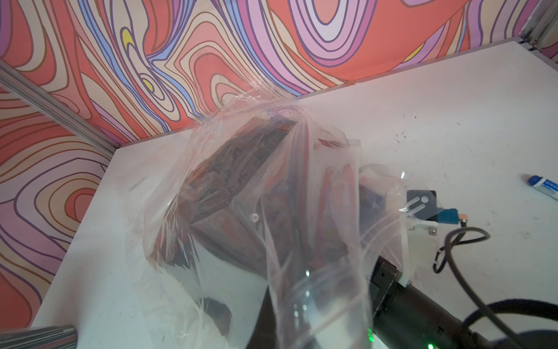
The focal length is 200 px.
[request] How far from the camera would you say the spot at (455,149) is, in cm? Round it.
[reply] About 35 cm.
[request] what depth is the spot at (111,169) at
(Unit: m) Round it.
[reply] About 0.60 m.
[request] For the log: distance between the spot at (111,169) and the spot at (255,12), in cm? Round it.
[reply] About 59 cm.
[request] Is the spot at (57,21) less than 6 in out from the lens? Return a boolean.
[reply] False
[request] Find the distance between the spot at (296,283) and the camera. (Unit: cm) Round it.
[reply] About 13 cm.
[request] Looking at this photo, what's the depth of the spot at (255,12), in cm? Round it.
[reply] About 41 cm.
